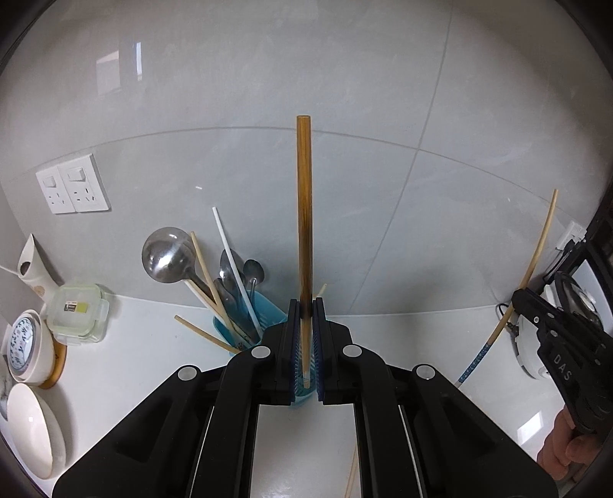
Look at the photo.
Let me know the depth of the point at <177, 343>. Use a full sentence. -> The range from the camera to the point at <177, 343> is 373 mm.
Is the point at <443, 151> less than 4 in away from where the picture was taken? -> No.
